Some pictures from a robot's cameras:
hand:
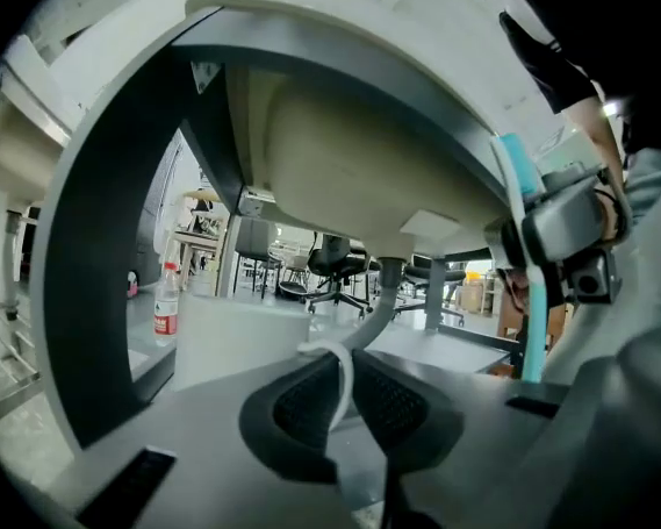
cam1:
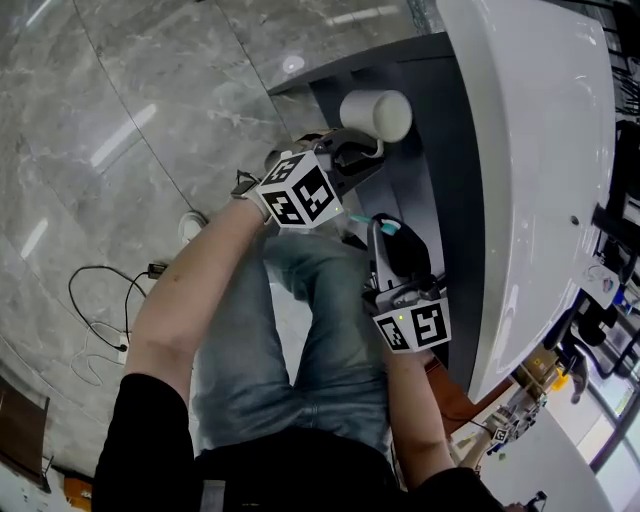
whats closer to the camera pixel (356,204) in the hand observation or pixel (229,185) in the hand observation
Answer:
The closer one is pixel (356,204) in the hand observation.
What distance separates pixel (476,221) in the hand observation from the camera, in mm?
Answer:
About 197 millimeters from the camera.
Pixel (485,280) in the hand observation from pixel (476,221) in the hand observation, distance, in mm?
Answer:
Somewhere around 3796 millimeters.
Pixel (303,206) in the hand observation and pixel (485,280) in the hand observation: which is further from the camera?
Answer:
The more distant is pixel (485,280) in the hand observation.
